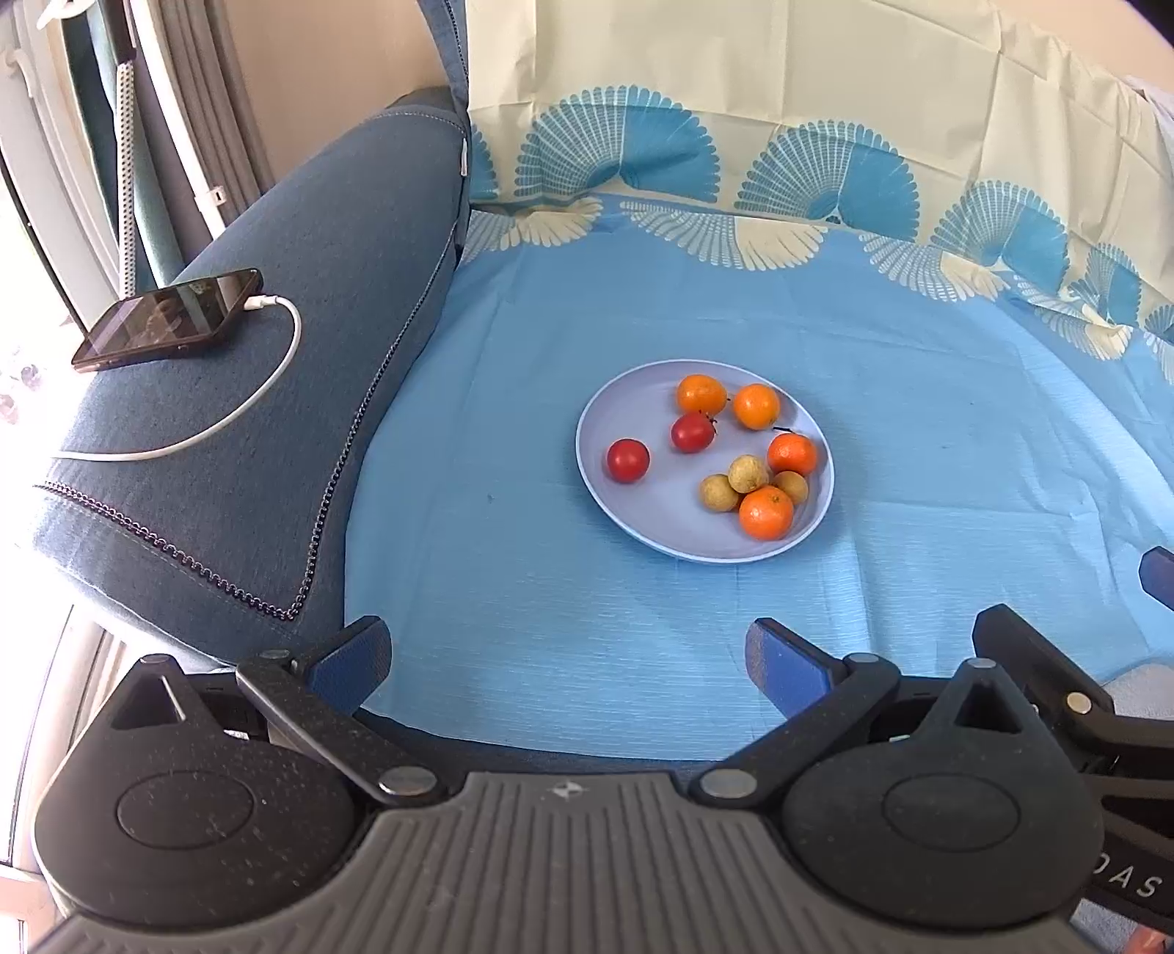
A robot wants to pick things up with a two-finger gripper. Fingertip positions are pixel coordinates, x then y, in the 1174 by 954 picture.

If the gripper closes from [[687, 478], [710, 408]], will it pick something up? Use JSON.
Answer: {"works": false, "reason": "blocked"}

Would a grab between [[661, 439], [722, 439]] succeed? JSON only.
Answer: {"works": true}

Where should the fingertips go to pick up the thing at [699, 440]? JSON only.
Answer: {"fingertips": [[648, 443], [734, 438]]}

